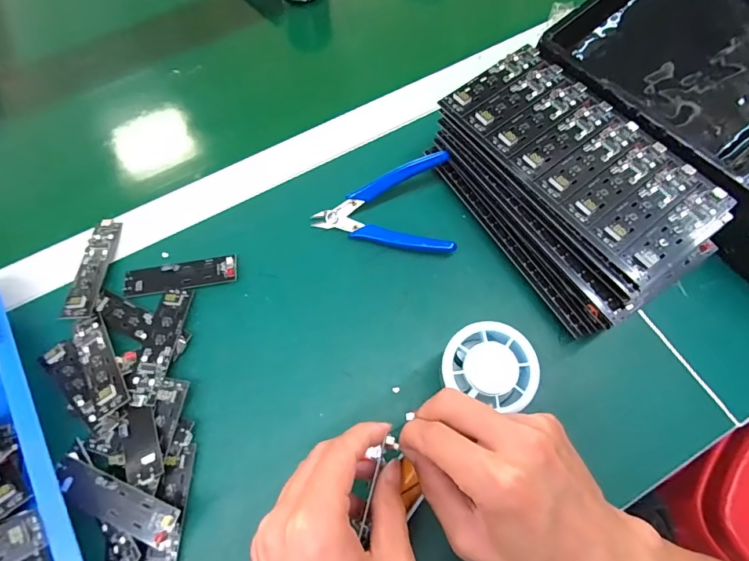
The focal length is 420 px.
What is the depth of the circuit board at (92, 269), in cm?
34.1
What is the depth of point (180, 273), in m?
0.336
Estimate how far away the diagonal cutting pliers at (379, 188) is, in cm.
35.0
